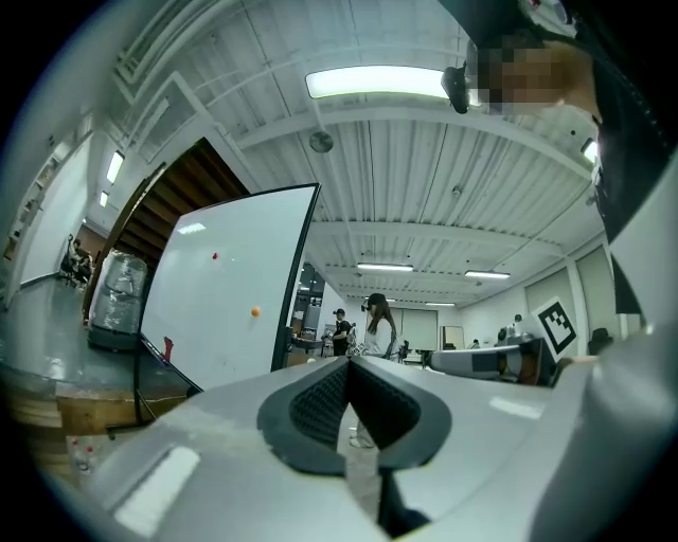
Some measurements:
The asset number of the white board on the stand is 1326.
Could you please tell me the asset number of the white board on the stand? The asset number of the white board on the stand is 1326.
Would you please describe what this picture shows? A fisheye view from a gripper shows a large indoor workspace with a white board on a stand, several people, and a white ceiling with bright lights.
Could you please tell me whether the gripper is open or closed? The gripper's dark jaws appear to be open, with a gap between them.
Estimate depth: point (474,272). roughly 9 feet
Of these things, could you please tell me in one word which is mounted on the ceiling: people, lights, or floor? Lights
